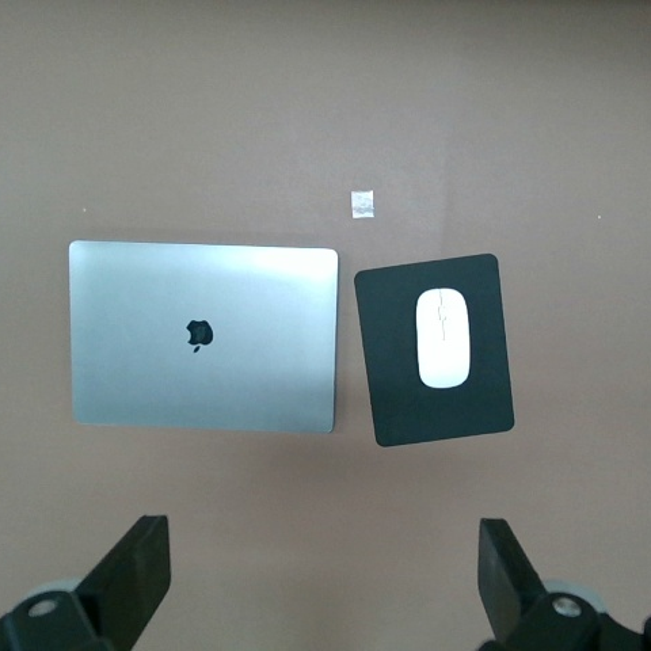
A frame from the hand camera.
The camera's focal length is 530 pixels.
Would moving the laptop leftward in the camera view bring it horizontally closer to the white mouse?
no

If someone meant to list the laptop and the white mouse from left to right but mistakenly went right to left, which would they name first, the white mouse or the laptop?
the white mouse

Which would be less likely to stick out past the edges of a small coaster if placed on it, the white mouse or the laptop?
the white mouse

